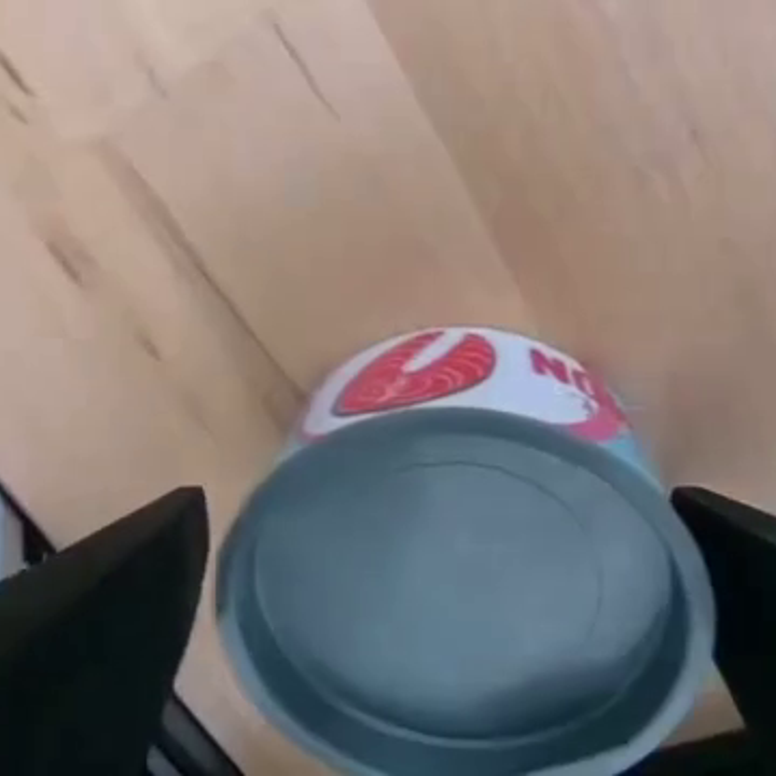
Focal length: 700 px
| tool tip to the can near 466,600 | 1.6cm. |
